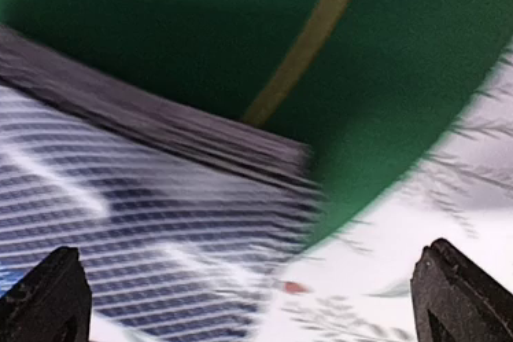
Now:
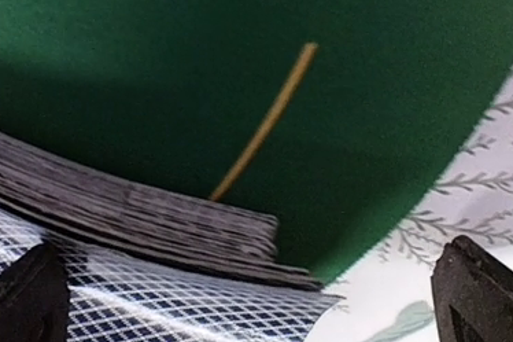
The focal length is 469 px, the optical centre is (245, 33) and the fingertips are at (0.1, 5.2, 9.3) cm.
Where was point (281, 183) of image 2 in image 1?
[314, 109]
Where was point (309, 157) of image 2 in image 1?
[340, 86]
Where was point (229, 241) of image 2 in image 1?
[261, 160]
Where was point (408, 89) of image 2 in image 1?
[435, 28]
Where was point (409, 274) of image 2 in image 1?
[430, 220]
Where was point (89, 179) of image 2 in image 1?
[132, 96]
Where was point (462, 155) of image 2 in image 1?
[486, 101]
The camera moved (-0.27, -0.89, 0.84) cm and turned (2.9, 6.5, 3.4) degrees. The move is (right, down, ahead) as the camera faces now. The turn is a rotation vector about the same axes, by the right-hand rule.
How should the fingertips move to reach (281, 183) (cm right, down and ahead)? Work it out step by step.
Match in image 1: (314, 109)
Lens distortion: too large to triangulate
Estimated depth ≈ 9.2 cm
Right of the camera = (x − centre x) × depth / focal length = (281 − 245) × 9.2 / 469 = 0.7 cm
Down from the camera = (y − centre y) × depth / focal length = (183 − 33) × 9.2 / 469 = 2.9 cm
From the fingertips = (right, down, depth) − fingertips = (0.7, 2.9, 9.2) − (0.1, 5.2, 9.3) = (0.6, -2.3, -0.1) cm
Between the fingers? no
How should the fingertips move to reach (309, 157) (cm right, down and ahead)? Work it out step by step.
Match in image 1: (340, 86)
Lens distortion: small
Corrected for the turn = (340, 86) rotated by (-2.9, -6.5, -3.4) degrees = (290, 105)
Parallax in y = 105 − 157 = -52 px
Pixels from centre = 105 − 33 = 72 px
Depth = (focal length × move down − pixels from centre × move ahead) / parallax = (469 × (-0.89) − 72 × 0.84) / (-52) = (-417.41 − 60.48) / (-52) = -477.89 / (-52) = 9.2 cm
Right of the camera = (x − centre x) × depth / focal length = (309 − 245) × 9.2 / 469 = 1.3 cm
Down from the camera = (y − centre y) × depth / focal length = (157 − 33) × 9.2 / 469 = 2.4 cm
From the fingertips = (right, down, depth) − fingertips = (1.3, 2.4, 9.2) − (0.1, 5.2, 9.3) = (1.2, -2.8, -0.1) cm
Between the fingers? no
